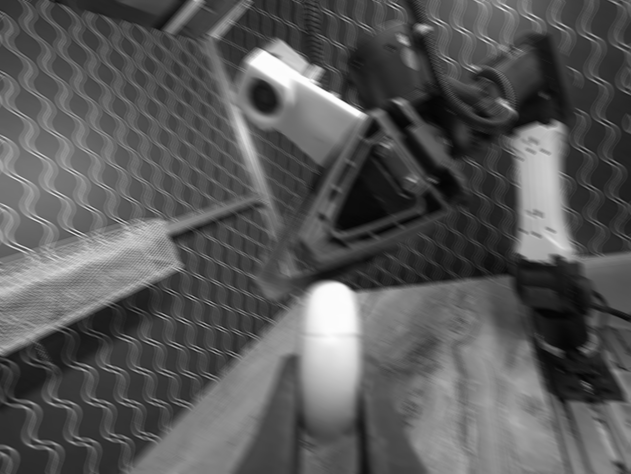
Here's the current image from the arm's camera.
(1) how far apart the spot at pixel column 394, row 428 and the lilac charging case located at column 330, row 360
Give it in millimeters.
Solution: About 23 mm.
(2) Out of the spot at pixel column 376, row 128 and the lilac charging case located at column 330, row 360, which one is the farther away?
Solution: The spot at pixel column 376, row 128.
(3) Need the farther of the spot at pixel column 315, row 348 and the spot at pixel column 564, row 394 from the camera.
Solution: That's the spot at pixel column 564, row 394.
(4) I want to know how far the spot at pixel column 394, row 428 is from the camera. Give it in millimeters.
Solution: Somewhere near 65 mm.
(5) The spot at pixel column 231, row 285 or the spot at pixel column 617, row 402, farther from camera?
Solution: The farther one is the spot at pixel column 231, row 285.
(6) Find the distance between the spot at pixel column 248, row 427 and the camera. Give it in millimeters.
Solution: Depth: 540 mm.
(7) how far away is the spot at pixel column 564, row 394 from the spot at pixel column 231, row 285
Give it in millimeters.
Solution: It's about 809 mm.
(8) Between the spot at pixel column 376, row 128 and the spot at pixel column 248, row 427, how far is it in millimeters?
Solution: It comes to 587 mm.
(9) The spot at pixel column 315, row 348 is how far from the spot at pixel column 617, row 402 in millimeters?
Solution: 478 mm or so.
